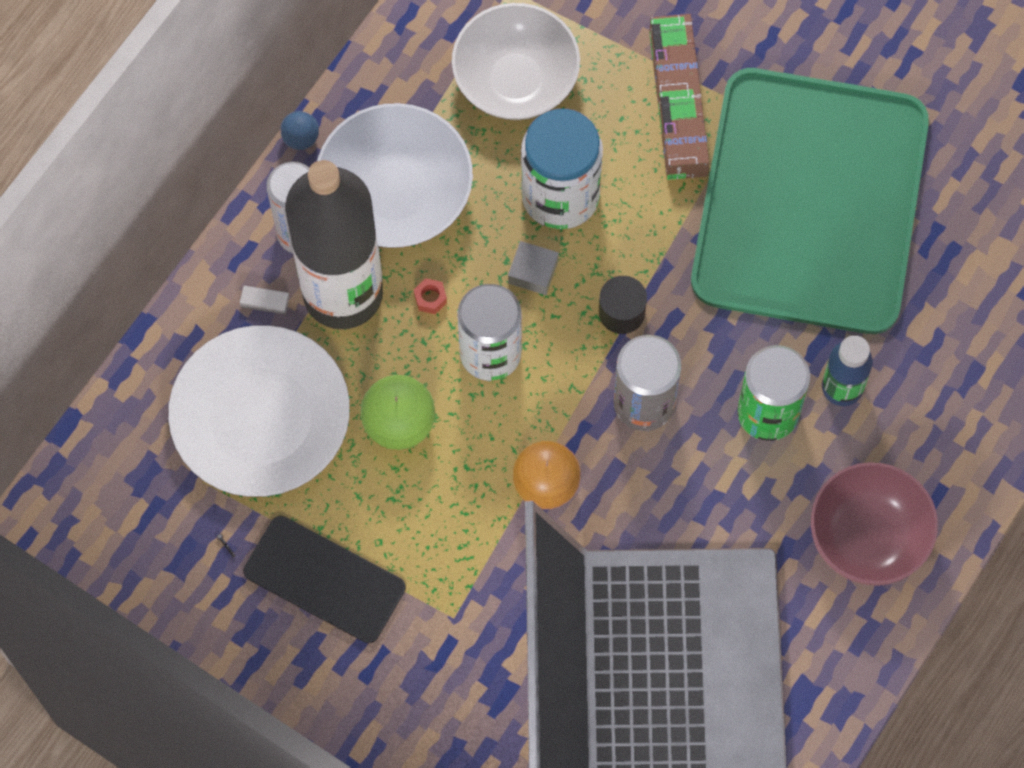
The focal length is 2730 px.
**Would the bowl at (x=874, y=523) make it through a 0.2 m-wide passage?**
Yes

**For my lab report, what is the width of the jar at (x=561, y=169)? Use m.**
0.08

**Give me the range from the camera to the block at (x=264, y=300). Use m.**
2.94

